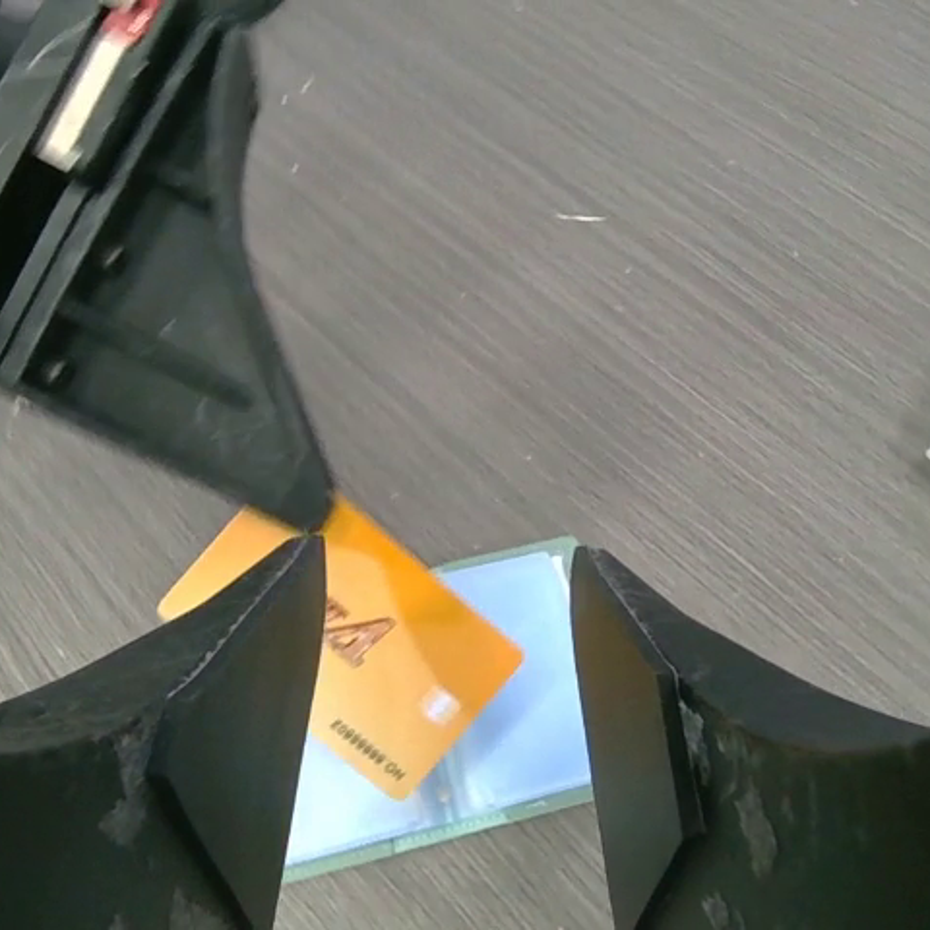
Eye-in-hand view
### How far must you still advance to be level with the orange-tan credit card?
approx. 0.7 in

